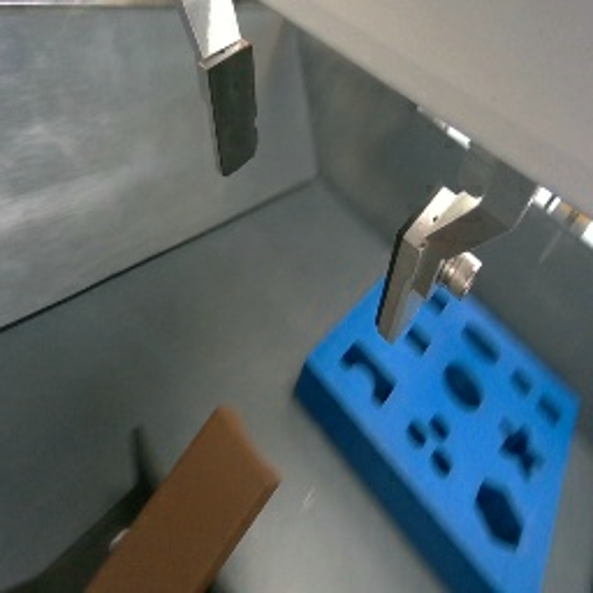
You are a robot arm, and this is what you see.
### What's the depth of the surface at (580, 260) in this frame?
0.42 m

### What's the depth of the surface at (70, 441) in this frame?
0.29 m

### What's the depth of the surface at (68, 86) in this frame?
0.36 m

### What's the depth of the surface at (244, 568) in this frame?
0.28 m

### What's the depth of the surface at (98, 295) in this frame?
0.37 m

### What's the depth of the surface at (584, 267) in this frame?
0.42 m

